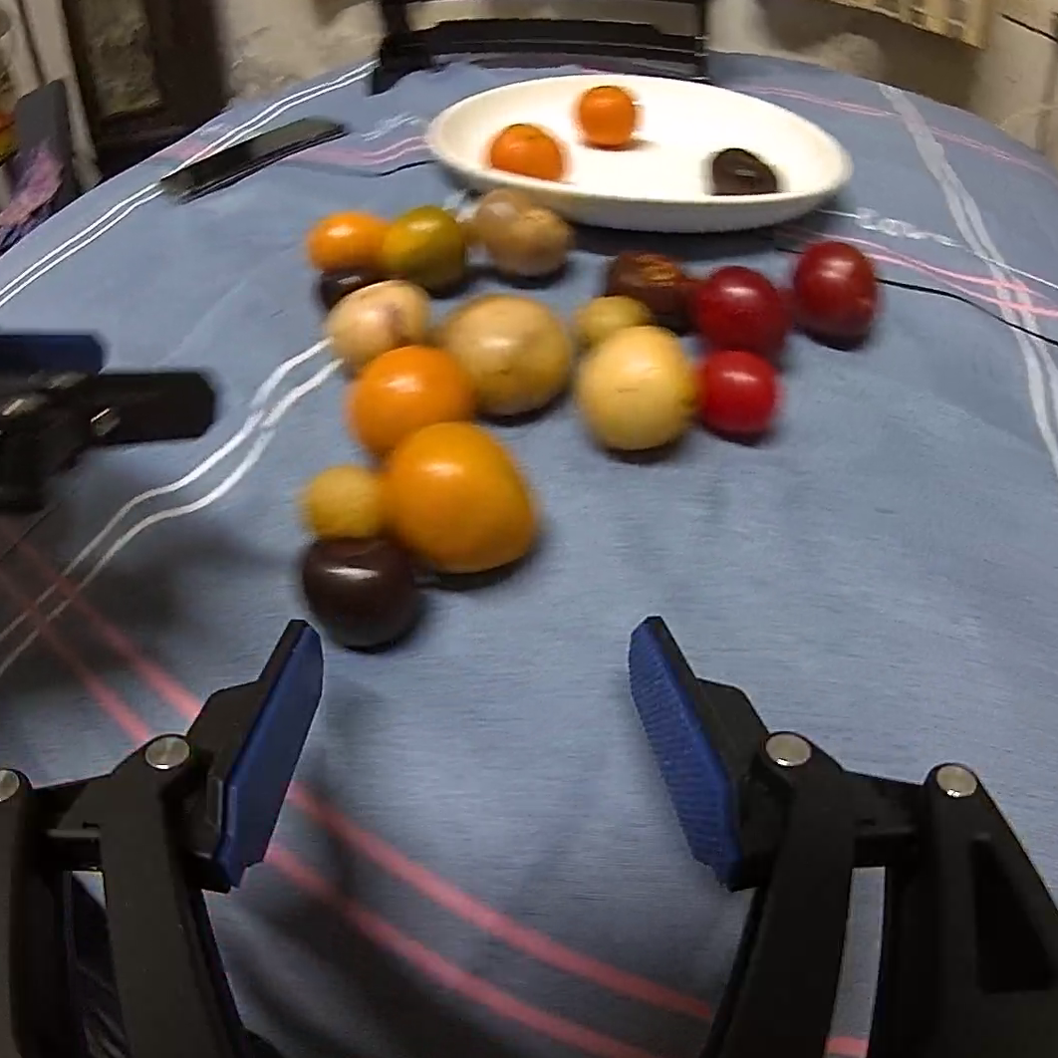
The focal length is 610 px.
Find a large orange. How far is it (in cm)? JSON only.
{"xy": [456, 501], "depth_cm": 14.4}
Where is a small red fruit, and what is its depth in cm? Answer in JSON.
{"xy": [738, 384], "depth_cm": 17.6}
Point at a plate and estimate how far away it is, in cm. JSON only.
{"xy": [805, 163], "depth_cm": 30.4}
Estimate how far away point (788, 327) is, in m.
0.191
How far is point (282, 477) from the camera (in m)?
0.194
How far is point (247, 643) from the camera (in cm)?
15.2
